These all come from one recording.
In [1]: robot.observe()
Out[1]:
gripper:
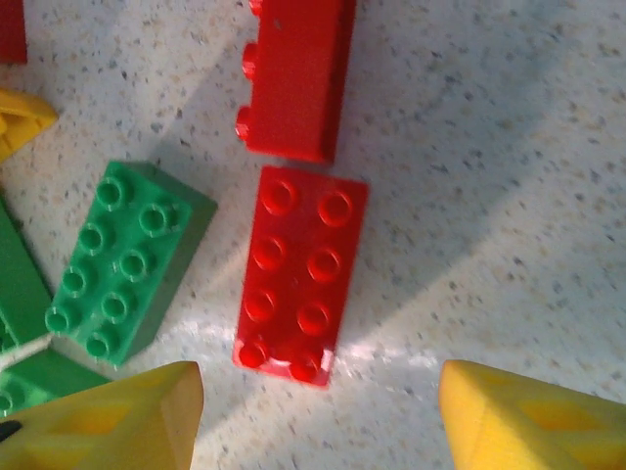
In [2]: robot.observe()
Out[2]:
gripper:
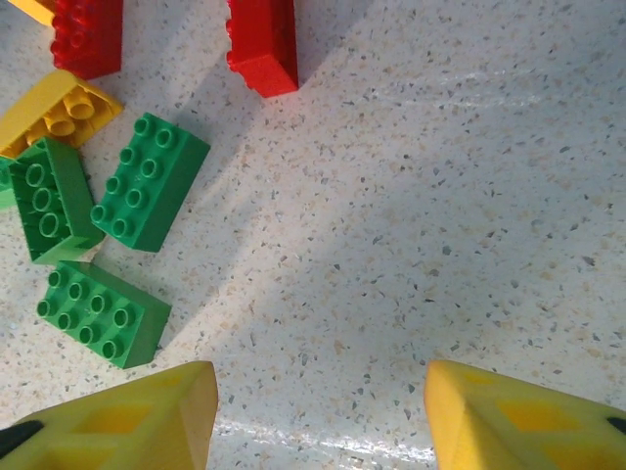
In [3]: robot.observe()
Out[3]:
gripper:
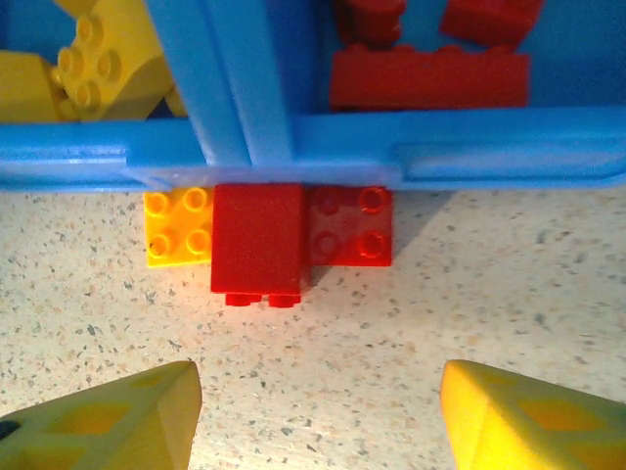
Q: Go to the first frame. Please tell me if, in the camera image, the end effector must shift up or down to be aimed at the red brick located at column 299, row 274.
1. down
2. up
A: 2
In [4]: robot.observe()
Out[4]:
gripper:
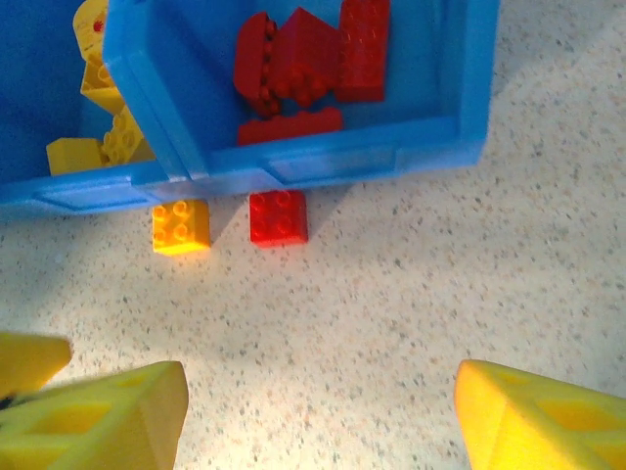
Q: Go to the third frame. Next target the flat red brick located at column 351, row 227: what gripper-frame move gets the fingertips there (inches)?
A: right by 0.5 inches; up by 0.6 inches; forward by 2.3 inches
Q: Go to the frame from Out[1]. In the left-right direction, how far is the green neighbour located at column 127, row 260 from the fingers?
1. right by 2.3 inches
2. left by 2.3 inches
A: 2
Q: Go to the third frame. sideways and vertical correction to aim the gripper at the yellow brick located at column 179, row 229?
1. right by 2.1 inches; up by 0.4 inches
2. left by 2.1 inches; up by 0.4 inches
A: 2
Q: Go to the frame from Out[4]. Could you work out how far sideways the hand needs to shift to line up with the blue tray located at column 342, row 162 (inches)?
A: right by 0.5 inches
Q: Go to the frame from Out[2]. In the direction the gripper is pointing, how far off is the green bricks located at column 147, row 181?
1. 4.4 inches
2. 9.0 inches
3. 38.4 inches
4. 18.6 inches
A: 1
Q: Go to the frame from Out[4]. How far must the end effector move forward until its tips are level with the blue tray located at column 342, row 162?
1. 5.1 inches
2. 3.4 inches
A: 1
